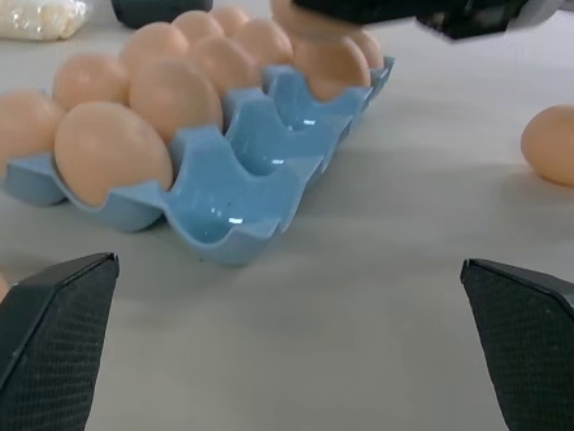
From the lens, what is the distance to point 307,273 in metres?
0.182

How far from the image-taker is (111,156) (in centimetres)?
17.4

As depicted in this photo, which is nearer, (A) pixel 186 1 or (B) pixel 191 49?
(B) pixel 191 49

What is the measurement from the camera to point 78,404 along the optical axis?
7.7 cm

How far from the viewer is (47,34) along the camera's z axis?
0.410 meters

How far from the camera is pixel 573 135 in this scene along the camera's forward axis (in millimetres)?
238

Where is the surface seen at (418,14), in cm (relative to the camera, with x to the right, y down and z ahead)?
(5.4, -8.4, 22.0)

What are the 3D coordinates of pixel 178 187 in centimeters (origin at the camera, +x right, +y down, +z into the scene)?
(-3.9, -1.0, 18.1)

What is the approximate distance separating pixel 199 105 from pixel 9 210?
91mm

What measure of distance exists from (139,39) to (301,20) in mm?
79

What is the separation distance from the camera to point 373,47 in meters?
0.293

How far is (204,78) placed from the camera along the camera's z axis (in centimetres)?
21.2

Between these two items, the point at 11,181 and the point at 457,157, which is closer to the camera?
the point at 11,181

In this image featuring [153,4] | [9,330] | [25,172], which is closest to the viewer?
[9,330]

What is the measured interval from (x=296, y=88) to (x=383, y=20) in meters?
0.053

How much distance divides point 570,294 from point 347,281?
0.106m

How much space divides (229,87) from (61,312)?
0.172m

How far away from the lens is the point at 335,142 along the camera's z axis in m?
0.209

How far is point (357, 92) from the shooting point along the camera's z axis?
0.249 metres

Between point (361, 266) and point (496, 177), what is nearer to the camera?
point (361, 266)

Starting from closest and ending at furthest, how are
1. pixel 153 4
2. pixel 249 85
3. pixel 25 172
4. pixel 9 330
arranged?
pixel 9 330
pixel 25 172
pixel 249 85
pixel 153 4

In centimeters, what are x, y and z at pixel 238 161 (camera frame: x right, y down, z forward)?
(-1.9, -2.0, 19.3)

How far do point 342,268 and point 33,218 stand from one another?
12.7 cm
